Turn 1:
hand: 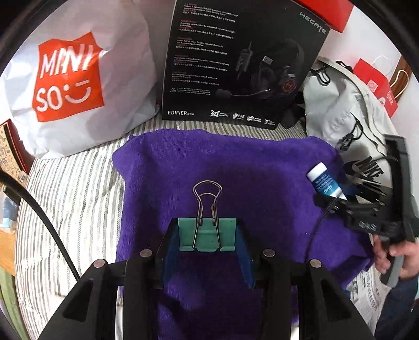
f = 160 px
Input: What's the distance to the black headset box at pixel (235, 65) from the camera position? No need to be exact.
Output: Roughly 167 mm
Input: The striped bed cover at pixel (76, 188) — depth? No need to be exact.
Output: Roughly 147 mm
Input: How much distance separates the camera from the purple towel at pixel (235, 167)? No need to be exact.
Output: Roughly 198 mm
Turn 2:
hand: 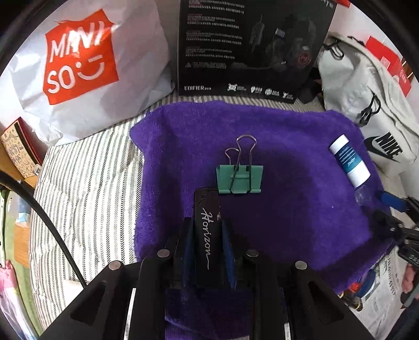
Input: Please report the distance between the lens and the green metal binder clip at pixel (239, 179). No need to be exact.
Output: Roughly 142 mm
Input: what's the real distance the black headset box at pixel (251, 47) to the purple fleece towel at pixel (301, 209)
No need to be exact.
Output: Roughly 211 mm
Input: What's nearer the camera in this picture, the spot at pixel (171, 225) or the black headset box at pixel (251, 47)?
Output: The spot at pixel (171, 225)
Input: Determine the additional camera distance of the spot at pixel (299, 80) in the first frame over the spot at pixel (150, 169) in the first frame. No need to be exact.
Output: Roughly 31 mm
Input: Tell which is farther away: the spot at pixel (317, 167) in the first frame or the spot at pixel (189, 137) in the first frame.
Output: The spot at pixel (317, 167) in the first frame
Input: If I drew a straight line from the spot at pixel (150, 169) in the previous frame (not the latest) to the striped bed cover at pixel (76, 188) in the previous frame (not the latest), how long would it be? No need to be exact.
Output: Roughly 104 mm
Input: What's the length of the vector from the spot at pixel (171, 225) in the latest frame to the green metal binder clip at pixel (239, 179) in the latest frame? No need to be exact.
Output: Roughly 71 mm
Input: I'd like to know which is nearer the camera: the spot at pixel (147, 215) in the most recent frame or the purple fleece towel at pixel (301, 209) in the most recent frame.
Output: The spot at pixel (147, 215) in the most recent frame
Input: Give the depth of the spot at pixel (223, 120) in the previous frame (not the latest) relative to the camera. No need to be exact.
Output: Roughly 249 mm
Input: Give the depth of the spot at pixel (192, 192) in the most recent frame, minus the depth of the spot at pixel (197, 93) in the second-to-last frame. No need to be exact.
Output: -53 mm
